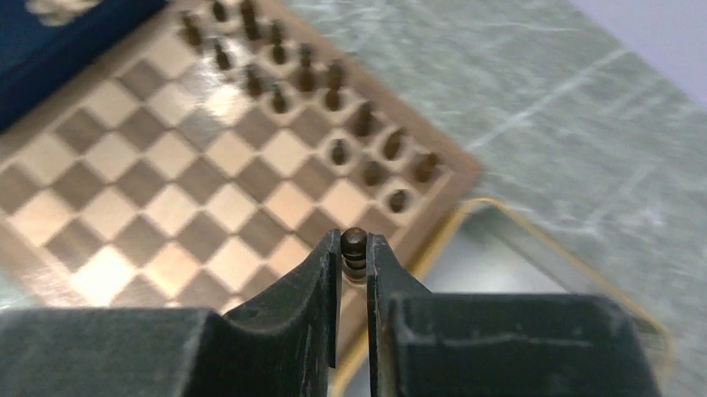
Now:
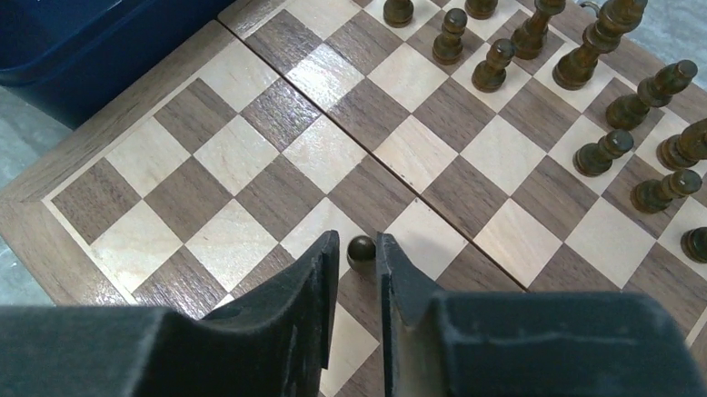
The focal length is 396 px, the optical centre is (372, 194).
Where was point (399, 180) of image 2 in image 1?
[219, 170]
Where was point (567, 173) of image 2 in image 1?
[324, 163]
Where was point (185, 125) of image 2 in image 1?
[76, 137]
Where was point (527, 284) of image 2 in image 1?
[294, 229]
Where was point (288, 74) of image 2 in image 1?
[148, 102]
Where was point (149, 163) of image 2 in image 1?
[51, 163]
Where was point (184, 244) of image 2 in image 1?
[80, 214]
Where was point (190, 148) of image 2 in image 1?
[80, 153]
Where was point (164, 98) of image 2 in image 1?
[56, 119]
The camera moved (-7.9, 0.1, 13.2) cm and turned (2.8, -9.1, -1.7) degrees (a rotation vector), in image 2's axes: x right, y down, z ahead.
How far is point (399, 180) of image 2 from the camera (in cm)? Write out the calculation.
Match in image 1: (219, 170)
Lens distortion: small
Without the rotation = (219, 170) rotated by (-2.8, 9.1, 1.7) degrees = (288, 187)
Disparity in x = 288 - 399 = -111 px
Pixels from centre = 288 - 372 = -84 px
Depth = (focal length * move right - pixels from centre * move ahead) / disparity = (396 * (-7.9) - (-84) * 13.2) / (-111) = (-3128.4 - (-1108.8)) / (-111) = -2019.6 / (-111) = 18.2 cm
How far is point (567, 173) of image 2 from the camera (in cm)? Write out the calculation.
Match in image 1: (324, 163)
Lens distortion: small
Without the rotation = (324, 163) rotated by (-2.8, 9.1, 1.7) degrees = (388, 182)
Disparity in x = 388 - 567 = -179 px
Pixels from centre = 388 - 372 = 16 px
Depth = (focal length * move right - pixels from centre * move ahead) / disparity = (396 * (-7.9) - 16 * 13.2) / (-179) = (-3128.4 - 211.2) / (-179) = -3339.6 / (-179) = 18.7 cm
